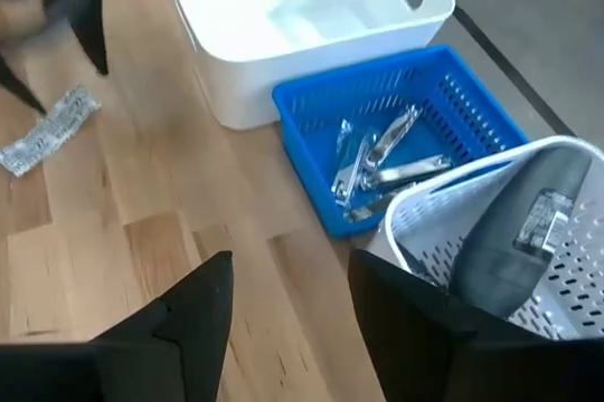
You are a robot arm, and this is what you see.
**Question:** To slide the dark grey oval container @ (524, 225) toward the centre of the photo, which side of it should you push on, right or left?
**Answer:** Right.

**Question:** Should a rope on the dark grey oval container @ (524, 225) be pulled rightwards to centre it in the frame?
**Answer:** No.

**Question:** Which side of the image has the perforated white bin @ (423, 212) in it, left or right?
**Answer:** Right.

